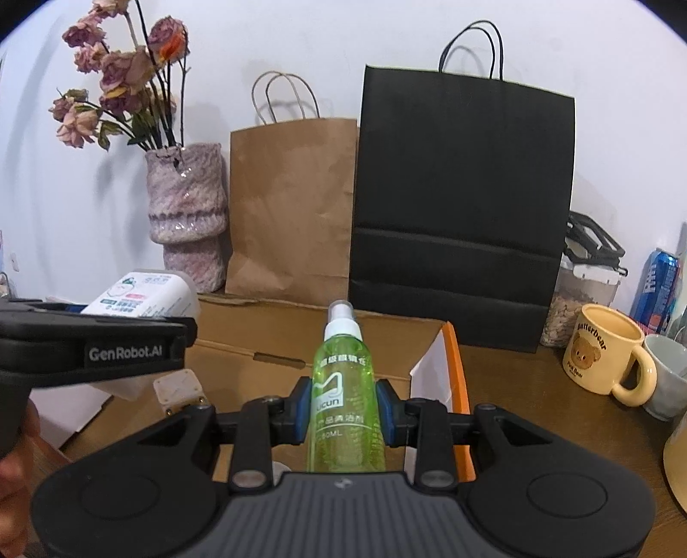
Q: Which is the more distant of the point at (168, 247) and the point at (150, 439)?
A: the point at (168, 247)
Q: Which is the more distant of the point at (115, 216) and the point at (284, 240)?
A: the point at (115, 216)
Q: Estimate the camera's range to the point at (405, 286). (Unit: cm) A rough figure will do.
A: 38 centimeters
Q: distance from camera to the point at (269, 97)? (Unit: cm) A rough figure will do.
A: 42 centimeters
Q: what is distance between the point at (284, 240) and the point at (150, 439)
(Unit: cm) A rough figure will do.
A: 40 centimeters
